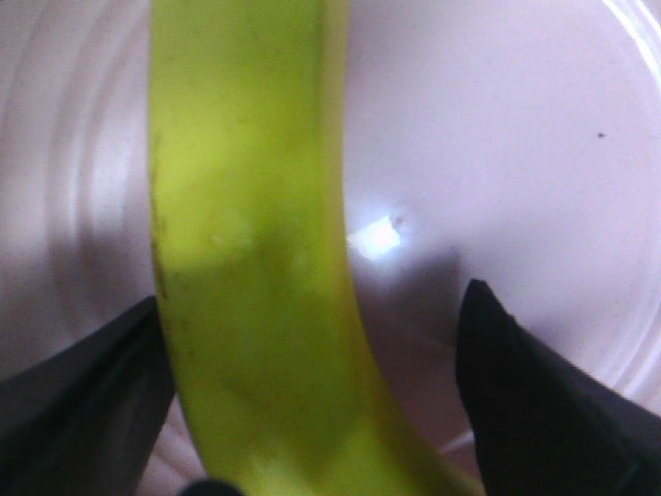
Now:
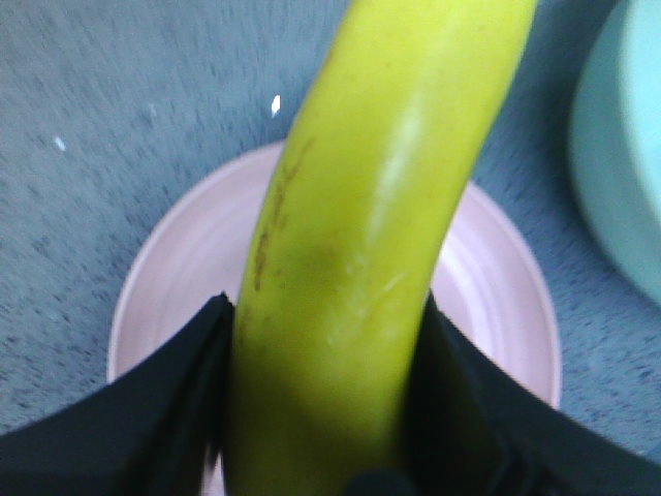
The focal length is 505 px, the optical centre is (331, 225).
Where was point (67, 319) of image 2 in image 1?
out of view
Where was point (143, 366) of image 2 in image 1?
on the gripper
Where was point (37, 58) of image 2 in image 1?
out of view
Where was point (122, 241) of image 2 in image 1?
out of view
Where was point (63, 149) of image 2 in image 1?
out of view
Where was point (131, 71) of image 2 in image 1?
out of view
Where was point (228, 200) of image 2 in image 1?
out of view
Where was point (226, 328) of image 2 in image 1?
on the gripper
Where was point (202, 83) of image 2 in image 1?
out of view
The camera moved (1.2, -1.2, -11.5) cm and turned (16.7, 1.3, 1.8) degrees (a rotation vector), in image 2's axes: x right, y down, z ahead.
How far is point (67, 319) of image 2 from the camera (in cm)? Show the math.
In image 1: out of view, so can't triangulate
Depth: about 22.8 cm
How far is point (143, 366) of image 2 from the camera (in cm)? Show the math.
In image 1: it moves with the camera, so can't triangulate
Depth: about 8.3 cm
